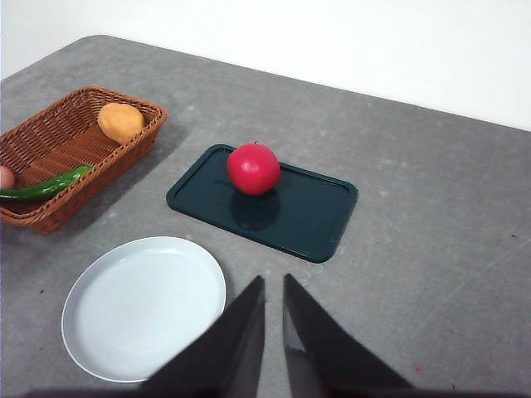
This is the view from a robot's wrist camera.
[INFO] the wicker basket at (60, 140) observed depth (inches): 25
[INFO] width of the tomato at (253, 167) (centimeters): 7
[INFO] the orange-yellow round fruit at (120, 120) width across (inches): 3
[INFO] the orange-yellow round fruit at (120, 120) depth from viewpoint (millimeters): 603
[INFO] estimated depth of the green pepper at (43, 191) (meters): 0.53
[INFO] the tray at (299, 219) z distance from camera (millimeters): 544
